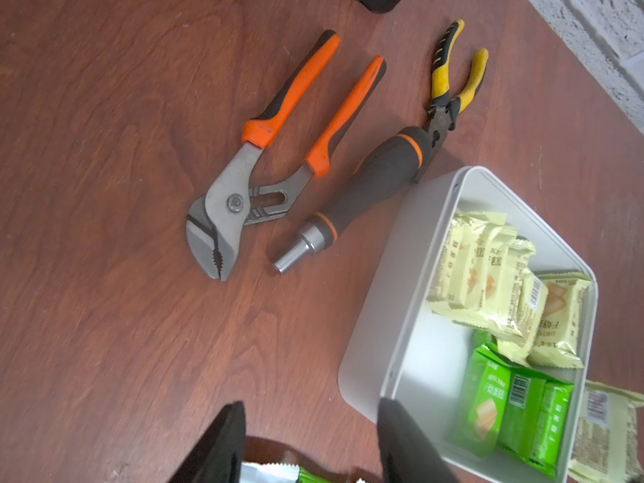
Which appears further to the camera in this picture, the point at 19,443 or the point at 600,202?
the point at 600,202

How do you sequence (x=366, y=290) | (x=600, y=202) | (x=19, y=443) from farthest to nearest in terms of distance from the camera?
(x=600, y=202) > (x=366, y=290) > (x=19, y=443)

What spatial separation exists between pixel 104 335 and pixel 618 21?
62.2cm

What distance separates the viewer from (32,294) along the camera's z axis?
0.15 m

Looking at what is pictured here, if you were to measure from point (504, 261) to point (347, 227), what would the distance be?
0.429 feet

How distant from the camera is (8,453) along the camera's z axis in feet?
0.46

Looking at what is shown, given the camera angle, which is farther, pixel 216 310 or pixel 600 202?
pixel 600 202

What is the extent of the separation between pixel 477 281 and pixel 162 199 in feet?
0.74

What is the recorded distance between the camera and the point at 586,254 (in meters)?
0.38

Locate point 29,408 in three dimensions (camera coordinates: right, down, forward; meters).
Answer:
(-0.148, 0.079, 0.144)

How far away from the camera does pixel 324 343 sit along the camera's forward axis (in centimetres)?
21.5

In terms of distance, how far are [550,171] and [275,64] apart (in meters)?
0.34

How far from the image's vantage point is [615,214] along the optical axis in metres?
0.42

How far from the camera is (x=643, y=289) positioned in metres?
0.43

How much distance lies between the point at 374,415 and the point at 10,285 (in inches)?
8.18

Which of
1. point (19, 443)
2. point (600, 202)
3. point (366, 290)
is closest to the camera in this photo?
point (19, 443)

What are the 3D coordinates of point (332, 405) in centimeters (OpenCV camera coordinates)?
(0.7, 11.2, 21.3)

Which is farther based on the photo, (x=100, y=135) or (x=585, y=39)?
(x=585, y=39)

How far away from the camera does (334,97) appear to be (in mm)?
235

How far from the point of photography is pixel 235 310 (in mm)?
190

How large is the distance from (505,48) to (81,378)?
1.571 ft

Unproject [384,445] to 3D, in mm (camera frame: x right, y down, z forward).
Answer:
(18, 57, 88)

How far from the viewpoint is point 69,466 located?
0.15m
